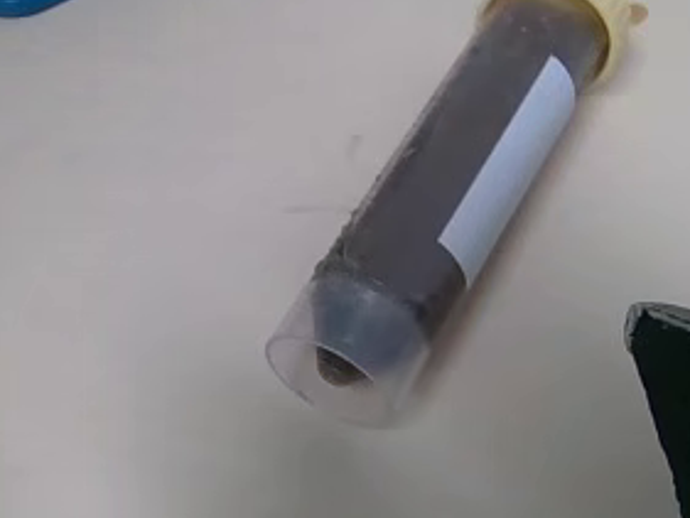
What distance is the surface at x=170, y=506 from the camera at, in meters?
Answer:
0.187 m
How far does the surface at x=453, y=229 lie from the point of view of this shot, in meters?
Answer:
0.201 m
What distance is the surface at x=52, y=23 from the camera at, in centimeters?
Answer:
27.6 cm
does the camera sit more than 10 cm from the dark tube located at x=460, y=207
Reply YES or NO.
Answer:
YES
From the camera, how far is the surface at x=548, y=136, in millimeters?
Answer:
223 mm
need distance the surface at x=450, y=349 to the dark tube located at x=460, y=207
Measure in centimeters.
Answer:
3.0 cm
